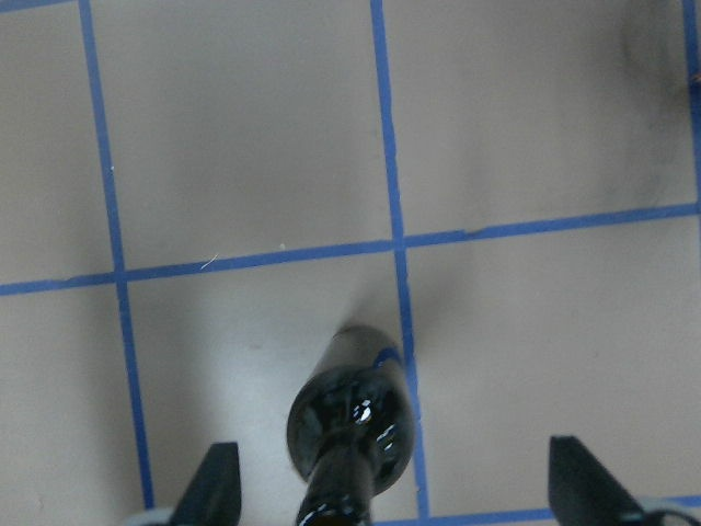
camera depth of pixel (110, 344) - 0.45 m
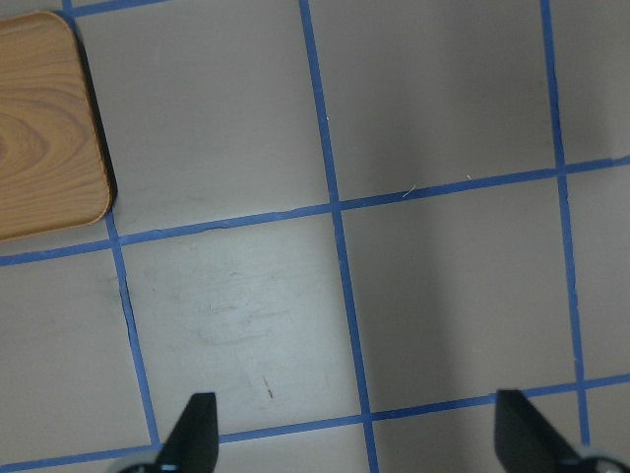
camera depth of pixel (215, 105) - 0.48 m
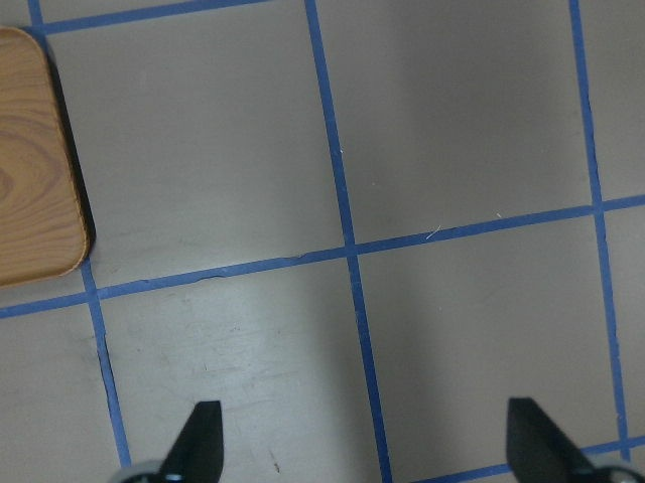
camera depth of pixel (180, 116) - 0.42 m
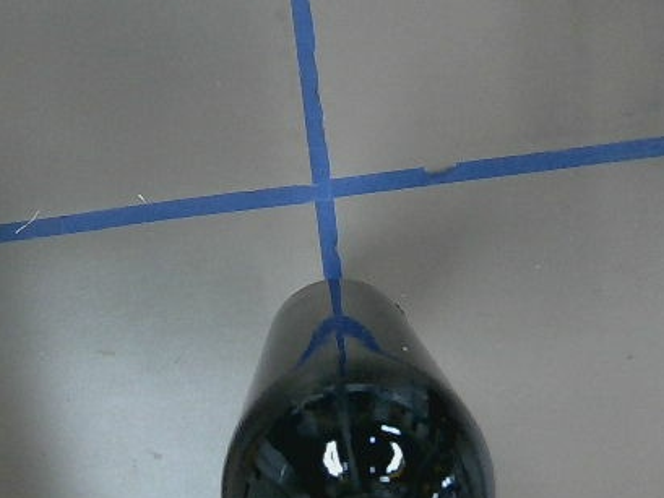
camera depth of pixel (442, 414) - 0.19 m
